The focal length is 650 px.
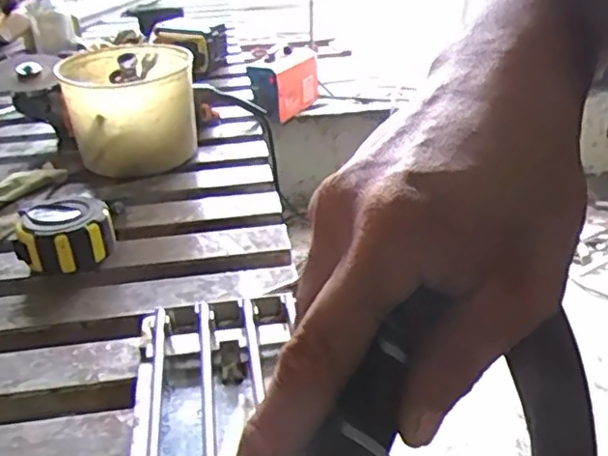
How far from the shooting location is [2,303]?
1.755 ft

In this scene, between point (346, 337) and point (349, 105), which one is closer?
point (346, 337)

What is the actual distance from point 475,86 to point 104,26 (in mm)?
1367

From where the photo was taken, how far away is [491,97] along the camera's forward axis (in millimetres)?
230

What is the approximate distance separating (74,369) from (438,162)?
0.350 metres

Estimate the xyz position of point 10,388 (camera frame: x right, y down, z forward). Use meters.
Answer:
(-0.204, 0.111, 0.450)

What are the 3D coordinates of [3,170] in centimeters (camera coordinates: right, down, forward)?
(-36.5, -7.0, 78.9)

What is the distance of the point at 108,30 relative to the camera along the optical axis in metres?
1.455

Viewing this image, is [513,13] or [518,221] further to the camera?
[513,13]

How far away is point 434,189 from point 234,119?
728mm

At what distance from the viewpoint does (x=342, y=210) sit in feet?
0.724

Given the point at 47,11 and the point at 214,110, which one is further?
the point at 47,11

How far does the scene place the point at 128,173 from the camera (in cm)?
74.6

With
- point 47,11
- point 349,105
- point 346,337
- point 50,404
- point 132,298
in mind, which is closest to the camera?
point 346,337

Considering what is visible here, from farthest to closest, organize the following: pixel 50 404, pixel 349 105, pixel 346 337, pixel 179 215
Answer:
pixel 349 105 > pixel 179 215 > pixel 50 404 > pixel 346 337

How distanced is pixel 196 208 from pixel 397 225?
500 mm

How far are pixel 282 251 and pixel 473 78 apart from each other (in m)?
0.379

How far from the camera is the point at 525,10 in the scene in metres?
0.257

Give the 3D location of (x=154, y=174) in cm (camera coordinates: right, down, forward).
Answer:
(-17.3, -6.2, 75.5)

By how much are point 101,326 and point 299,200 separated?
1.913 metres

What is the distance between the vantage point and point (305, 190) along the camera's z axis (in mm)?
2448

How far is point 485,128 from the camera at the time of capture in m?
0.221

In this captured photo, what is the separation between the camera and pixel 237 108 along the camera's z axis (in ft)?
3.059
